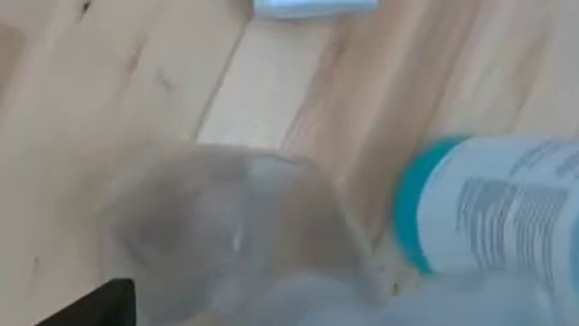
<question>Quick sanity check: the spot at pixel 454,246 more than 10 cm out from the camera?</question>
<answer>Yes.</answer>
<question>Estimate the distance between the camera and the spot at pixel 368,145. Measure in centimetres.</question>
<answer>About 33 cm.</answer>
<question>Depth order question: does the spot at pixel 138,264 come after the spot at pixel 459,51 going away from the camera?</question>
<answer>No.</answer>
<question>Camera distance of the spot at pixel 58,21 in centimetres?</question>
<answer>About 27 cm.</answer>
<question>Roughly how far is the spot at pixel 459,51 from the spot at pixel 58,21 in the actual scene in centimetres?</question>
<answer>About 22 cm.</answer>
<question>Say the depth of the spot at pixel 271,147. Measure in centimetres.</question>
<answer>About 31 cm.</answer>
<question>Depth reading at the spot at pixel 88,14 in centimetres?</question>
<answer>About 27 cm.</answer>
